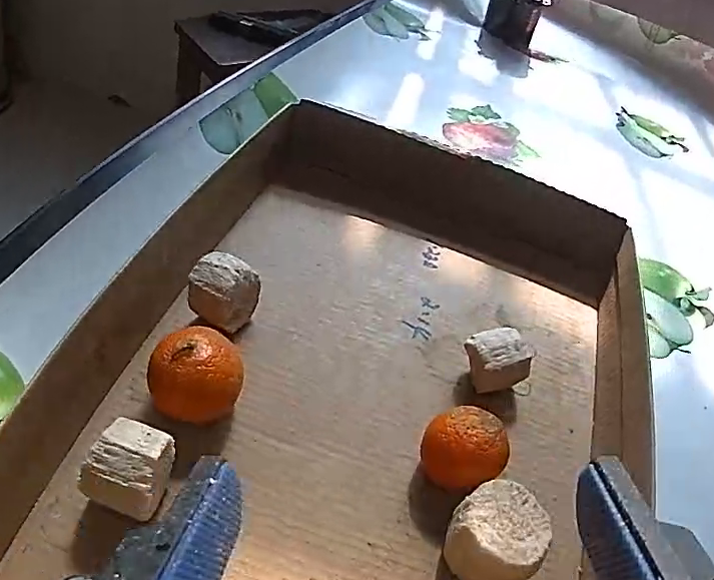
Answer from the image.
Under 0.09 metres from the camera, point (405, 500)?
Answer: No.
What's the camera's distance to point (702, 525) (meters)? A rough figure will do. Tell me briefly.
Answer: 0.23 metres from the camera.
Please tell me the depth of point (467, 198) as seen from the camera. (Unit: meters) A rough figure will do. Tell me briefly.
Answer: The depth is 0.34 metres.
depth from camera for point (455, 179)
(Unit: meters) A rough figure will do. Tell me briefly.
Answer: Depth: 0.34 metres.
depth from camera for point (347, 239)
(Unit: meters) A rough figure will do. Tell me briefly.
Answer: Around 0.31 metres.
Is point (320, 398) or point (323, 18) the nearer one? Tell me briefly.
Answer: Should be point (320, 398).
